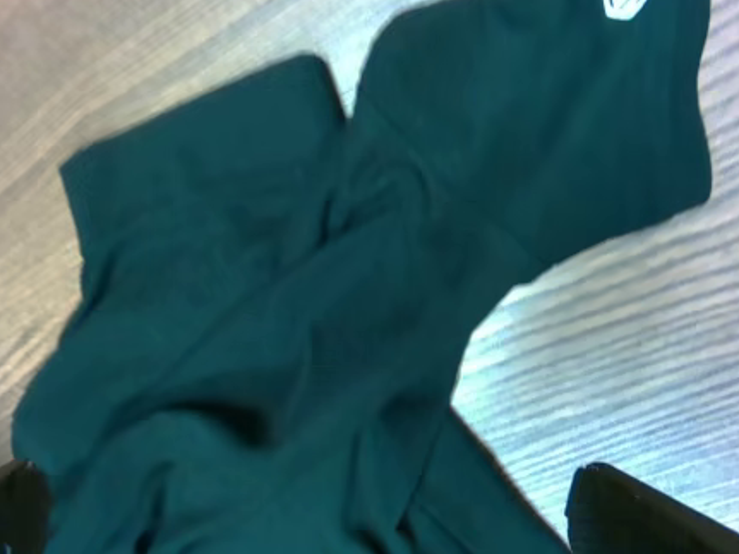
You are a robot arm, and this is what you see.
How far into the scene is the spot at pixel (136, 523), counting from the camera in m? Roughly 0.368 m.
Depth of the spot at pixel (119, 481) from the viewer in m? Roughly 0.369 m.
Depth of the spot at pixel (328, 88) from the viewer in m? Roughly 0.309 m.
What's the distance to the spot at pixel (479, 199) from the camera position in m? Roughly 0.294 m.
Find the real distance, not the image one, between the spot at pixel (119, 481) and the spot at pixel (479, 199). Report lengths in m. Roughly 0.303 m.
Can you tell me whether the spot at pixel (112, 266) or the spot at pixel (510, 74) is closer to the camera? The spot at pixel (510, 74).
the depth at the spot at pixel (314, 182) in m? Roughly 0.316 m.
